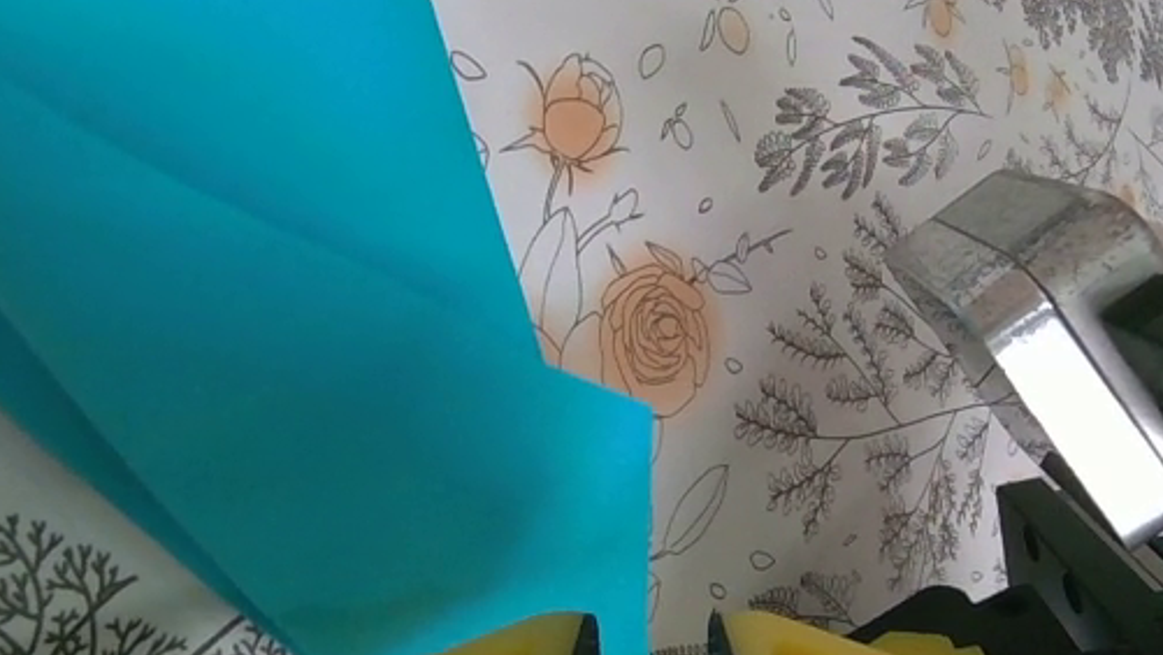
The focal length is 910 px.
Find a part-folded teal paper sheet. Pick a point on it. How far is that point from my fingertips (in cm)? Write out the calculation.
Where the fingertips would meet: at (654, 650), depth ~ 9.4 cm
Part-folded teal paper sheet: at (147, 196), depth ~ 9.3 cm
Ahead = object depth - fingertip depth = 9.3 - 9.4 = -0.1 cm
Right of the fingertips ~ -5.3 cm
Down from the fingertips ~ -4.7 cm
Total distance = sqrt(ahead**2 + right**2 + down**2) = sqrt((-0.1)**2 + (-5.3)**2 + (-4.7)**2) = 7.1 cm
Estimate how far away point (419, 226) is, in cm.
12.1
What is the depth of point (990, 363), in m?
0.111
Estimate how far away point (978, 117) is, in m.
0.249
